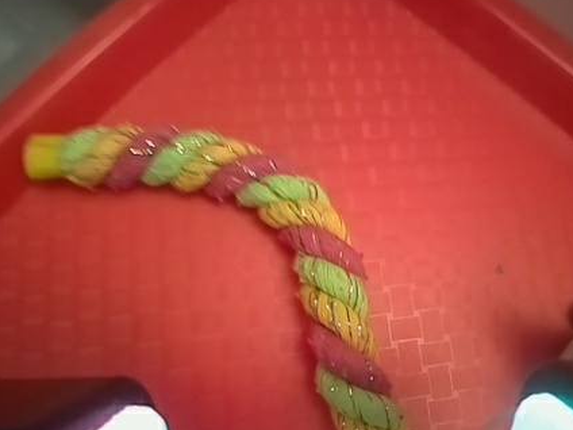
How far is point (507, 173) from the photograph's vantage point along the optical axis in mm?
151

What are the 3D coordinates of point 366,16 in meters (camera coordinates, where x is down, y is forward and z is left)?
(-0.073, 0.164, -0.029)

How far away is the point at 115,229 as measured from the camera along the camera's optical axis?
0.451ft

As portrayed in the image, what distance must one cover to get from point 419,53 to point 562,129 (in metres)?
0.060

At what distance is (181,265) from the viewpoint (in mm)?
135

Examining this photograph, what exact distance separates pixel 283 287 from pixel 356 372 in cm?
3.5

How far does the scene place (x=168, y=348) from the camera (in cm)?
12.8

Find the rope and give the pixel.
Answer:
[330,302]

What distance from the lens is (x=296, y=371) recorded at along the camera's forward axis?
5.00 inches

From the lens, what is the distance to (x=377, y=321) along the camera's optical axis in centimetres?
13.4

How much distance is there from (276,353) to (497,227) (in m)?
0.084

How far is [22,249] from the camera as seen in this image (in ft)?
0.440

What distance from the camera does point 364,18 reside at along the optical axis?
0.164 m

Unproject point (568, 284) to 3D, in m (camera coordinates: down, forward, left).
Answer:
(0.023, 0.140, -0.095)

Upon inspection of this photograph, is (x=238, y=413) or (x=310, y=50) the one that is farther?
(x=310, y=50)

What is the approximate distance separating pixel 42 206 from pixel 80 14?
4.18 inches
